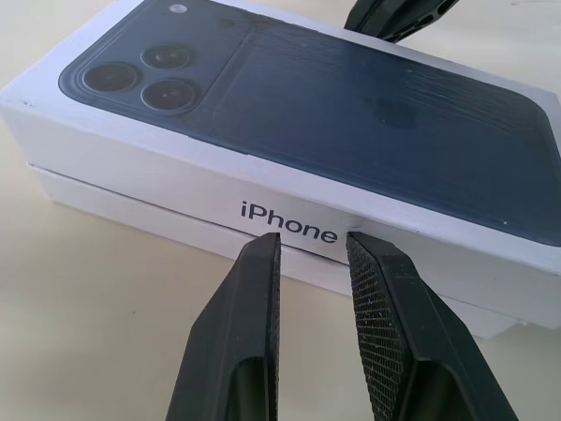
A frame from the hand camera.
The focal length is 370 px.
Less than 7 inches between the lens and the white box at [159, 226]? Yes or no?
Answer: yes
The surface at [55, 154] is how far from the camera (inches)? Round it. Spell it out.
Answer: four inches
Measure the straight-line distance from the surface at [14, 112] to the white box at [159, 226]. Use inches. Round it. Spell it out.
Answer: two inches
